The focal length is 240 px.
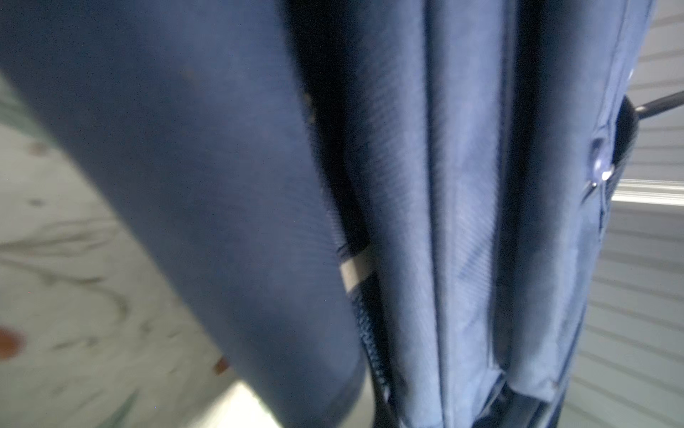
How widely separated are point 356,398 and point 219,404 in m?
0.049

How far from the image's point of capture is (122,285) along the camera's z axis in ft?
0.198

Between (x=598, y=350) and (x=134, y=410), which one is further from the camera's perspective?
(x=598, y=350)

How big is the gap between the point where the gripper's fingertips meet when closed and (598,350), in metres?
0.775

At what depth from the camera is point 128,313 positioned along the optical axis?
62 mm

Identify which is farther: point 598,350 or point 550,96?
point 598,350

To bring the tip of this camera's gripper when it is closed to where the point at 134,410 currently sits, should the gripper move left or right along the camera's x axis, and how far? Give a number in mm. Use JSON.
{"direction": "left", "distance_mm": 56}

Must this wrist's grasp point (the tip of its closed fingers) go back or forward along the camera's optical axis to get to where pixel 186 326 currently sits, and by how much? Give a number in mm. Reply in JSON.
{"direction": "back", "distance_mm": 24}

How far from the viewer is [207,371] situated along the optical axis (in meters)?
0.076

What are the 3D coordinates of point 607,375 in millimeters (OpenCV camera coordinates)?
(580, 330, 522)

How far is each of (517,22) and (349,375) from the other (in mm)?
92

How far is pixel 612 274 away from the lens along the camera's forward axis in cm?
57.4

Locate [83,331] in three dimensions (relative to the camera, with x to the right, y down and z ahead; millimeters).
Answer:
(-62, 26, 57)

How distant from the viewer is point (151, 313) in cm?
6.5

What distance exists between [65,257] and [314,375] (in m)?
0.064

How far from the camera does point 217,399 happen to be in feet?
0.257

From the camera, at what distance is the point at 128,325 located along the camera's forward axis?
0.062 m

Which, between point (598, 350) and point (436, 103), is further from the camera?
point (598, 350)

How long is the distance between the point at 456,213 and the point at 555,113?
3.4 centimetres

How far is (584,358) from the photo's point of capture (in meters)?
0.552

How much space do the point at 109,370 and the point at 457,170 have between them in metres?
0.099

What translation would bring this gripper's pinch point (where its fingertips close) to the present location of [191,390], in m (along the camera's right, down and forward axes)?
(-0.045, 0.000, -0.021)

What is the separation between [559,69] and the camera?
0.190 feet

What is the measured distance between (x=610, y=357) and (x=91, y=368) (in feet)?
2.785

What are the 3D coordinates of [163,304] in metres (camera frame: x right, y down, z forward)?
(-0.050, 0.023, 0.066)
